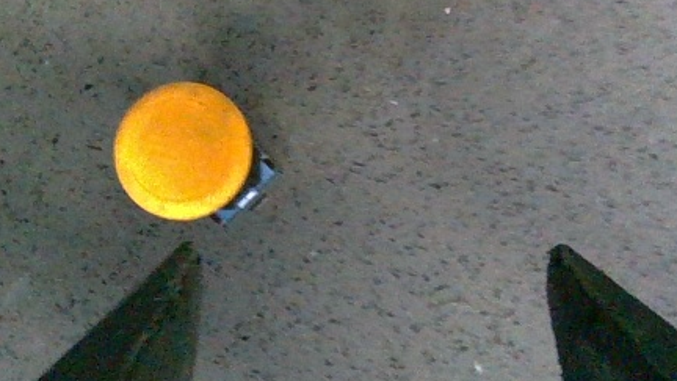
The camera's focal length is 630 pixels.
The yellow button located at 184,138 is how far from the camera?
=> 166mm
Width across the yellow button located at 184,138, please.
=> 37mm
